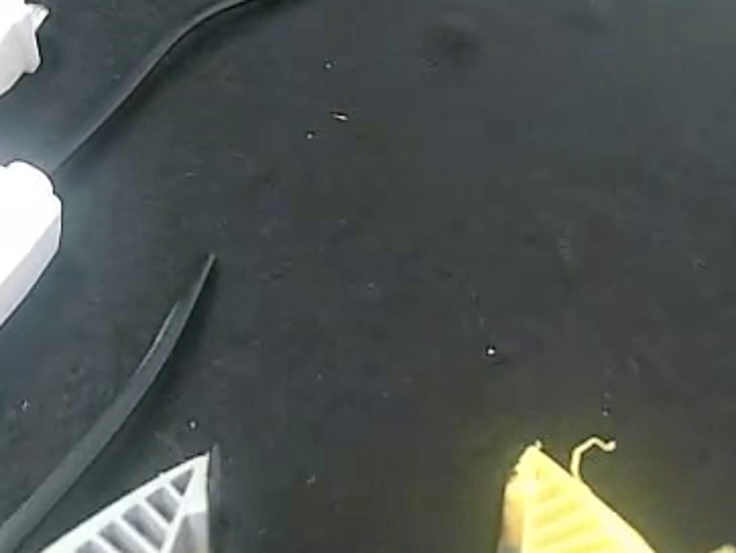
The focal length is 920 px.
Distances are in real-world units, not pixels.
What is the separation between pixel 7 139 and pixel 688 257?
0.19 meters

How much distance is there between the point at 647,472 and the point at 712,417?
0.094 ft

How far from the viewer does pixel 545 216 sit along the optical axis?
0.881ft

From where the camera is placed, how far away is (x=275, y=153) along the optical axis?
250 mm

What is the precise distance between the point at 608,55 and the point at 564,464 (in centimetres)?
15.7

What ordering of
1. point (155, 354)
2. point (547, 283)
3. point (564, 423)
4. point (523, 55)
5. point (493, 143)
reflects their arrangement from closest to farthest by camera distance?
point (155, 354) < point (564, 423) < point (547, 283) < point (493, 143) < point (523, 55)

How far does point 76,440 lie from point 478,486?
90 millimetres

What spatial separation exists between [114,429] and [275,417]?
0.04 m

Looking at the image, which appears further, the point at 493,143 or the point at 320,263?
the point at 493,143

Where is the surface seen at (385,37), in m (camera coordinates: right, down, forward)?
(0.005, -0.074, 0.291)

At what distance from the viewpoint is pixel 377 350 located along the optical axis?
0.23 m

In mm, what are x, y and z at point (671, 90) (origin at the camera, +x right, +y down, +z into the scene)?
(101, -62, 319)

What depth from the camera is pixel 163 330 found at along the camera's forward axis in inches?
8.16

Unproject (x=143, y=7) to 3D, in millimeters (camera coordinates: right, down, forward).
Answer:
(-65, -78, 266)

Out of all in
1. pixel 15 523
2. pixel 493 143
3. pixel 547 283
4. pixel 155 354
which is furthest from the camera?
pixel 493 143

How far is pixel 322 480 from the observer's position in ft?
0.66

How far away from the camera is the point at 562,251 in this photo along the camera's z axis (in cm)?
26.2

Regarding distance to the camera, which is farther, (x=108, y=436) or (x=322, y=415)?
(x=322, y=415)

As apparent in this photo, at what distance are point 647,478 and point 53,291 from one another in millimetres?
148

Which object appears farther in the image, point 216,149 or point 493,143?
point 493,143

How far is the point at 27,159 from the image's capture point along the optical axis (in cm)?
22.3

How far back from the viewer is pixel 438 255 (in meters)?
0.25

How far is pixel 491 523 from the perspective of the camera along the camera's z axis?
20.8cm
